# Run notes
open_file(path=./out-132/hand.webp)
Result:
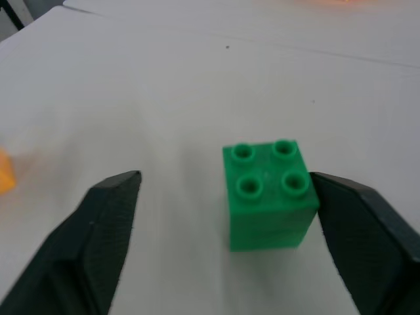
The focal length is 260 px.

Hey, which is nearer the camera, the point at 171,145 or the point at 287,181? the point at 287,181
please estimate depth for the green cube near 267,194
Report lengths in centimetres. 9.3 cm
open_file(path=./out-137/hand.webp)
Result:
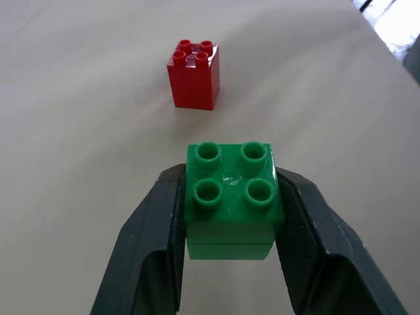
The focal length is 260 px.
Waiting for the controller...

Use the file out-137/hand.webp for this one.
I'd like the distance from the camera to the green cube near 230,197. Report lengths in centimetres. 8.1 cm
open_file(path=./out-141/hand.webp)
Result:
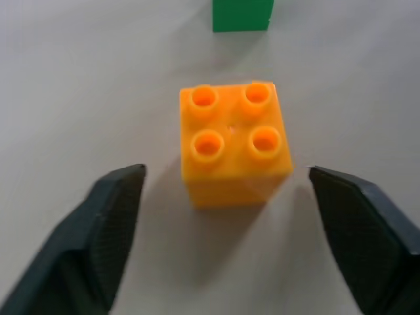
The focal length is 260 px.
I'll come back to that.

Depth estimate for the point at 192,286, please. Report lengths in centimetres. 9.5 cm
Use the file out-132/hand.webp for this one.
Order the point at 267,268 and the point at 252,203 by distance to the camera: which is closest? the point at 252,203
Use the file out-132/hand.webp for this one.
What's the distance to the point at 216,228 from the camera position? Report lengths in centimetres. 12.9 cm
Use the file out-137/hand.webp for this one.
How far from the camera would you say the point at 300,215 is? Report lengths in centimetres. 6.8 cm
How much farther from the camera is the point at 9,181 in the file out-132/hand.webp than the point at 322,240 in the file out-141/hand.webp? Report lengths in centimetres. 6.5 cm
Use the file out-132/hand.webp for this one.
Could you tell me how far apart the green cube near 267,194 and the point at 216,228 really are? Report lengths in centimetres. 4.5 cm
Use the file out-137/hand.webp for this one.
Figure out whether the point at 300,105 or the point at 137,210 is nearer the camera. the point at 137,210
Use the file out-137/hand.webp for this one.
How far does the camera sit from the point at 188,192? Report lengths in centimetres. 8.4 cm
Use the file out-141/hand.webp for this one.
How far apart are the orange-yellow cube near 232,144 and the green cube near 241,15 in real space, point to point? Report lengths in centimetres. 9.2 cm
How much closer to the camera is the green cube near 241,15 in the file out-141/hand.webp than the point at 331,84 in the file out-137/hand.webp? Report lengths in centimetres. 7.8 cm
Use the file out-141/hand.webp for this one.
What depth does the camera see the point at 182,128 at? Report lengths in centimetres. 8.6 cm
